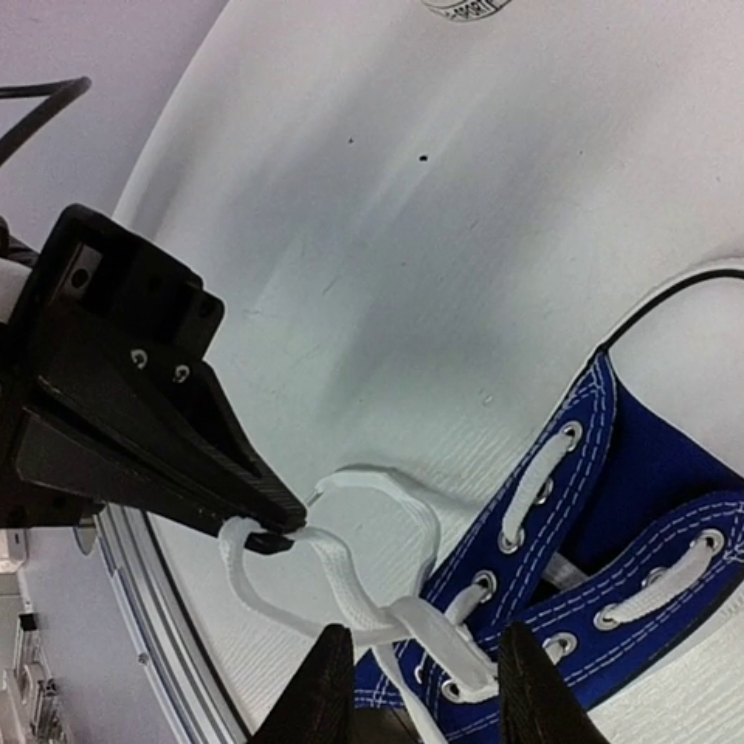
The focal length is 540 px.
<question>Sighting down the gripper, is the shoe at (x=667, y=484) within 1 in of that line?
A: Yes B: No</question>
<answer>B: No</answer>
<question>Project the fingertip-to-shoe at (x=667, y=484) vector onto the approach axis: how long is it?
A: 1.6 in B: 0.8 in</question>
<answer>A: 1.6 in</answer>
